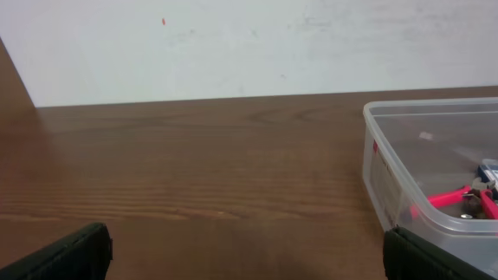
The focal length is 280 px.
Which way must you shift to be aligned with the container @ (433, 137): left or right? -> Right.
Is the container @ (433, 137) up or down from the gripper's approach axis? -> Down.
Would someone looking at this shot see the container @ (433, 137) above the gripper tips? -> Yes.
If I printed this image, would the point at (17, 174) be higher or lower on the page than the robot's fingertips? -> Higher.
